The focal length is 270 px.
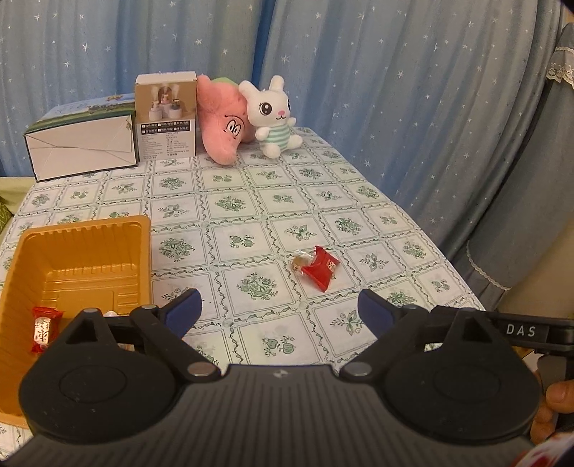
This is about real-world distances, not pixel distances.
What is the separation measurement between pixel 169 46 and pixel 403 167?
1014mm

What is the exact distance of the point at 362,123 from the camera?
901 mm

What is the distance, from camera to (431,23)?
588mm

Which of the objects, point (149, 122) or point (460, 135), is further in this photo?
point (460, 135)

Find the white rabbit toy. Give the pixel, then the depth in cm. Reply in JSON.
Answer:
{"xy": [270, 111], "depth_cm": 56.0}

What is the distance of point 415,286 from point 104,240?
0.48 meters

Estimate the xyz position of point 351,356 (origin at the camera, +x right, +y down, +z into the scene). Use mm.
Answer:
(89, 160, 297)

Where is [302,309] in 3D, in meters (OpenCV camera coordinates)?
(0.029, 0.108, 0.341)

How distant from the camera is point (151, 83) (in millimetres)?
443

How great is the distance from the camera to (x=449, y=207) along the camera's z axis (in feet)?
3.62

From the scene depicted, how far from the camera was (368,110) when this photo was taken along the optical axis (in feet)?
2.83

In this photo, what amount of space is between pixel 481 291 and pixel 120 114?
1575 millimetres

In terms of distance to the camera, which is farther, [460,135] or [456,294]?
[460,135]

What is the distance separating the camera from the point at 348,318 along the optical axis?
34.0 cm

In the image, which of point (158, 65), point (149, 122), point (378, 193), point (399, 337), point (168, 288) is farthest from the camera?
point (158, 65)

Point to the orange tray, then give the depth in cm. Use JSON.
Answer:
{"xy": [89, 252], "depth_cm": 30.8}

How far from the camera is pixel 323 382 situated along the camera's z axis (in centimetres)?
5.5

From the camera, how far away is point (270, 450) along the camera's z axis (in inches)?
1.43

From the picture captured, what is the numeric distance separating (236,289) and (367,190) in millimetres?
389
